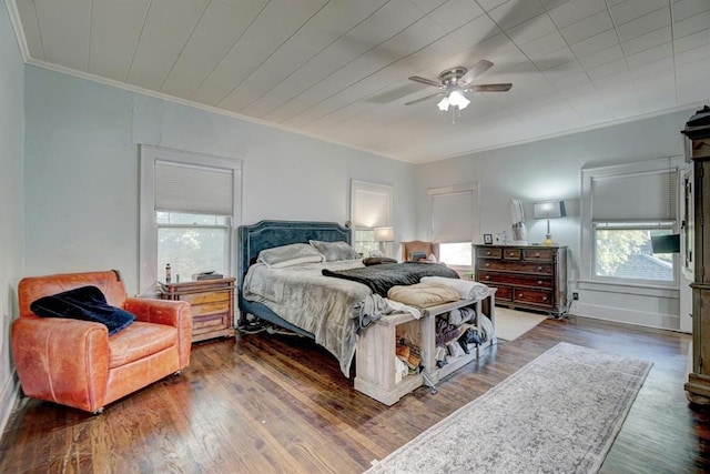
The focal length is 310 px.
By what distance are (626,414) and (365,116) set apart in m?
3.84

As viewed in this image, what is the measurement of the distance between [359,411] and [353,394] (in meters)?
0.24

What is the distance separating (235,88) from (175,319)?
2.41 meters

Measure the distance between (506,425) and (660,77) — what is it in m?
3.67

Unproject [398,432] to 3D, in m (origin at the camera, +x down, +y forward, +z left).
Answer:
(1.21, 1.93, -0.27)

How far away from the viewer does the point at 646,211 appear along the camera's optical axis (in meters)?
4.21

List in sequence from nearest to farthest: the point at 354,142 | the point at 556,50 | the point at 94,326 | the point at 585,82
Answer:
the point at 94,326 → the point at 556,50 → the point at 585,82 → the point at 354,142

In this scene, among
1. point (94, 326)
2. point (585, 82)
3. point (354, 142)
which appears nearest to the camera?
point (94, 326)

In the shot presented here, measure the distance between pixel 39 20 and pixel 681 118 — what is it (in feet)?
21.9

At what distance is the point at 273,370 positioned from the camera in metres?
2.84

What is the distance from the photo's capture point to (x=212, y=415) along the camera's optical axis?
2.12m

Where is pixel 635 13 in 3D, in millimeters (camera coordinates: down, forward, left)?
(-1559, 2186, -1959)

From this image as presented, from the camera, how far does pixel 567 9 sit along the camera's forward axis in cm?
215

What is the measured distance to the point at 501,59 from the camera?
109 inches

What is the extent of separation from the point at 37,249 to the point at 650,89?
6.37 meters

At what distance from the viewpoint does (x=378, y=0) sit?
2.06m

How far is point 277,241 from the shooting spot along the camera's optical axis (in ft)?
14.6

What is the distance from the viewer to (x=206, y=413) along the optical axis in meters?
2.14

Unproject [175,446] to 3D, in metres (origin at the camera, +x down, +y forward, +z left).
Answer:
(1.21, 1.80, 1.03)

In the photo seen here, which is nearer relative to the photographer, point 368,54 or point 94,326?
point 94,326

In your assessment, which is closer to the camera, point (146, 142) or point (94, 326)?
point (94, 326)

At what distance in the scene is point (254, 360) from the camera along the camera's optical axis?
3.06m
